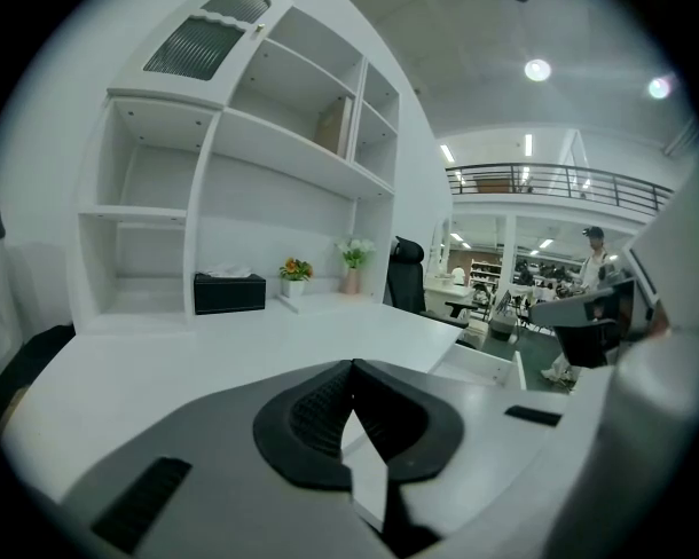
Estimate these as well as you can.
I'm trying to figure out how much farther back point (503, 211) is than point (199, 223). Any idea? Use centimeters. Roughly 240.4 centimeters
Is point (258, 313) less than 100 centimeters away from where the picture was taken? Yes
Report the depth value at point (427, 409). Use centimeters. Roughly 5.4 centimeters
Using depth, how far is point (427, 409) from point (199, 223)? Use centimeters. Roughly 68.9 centimeters
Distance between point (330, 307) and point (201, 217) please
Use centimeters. Roughly 54.6 centimeters
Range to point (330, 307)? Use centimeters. Roughly 62.6 centimeters
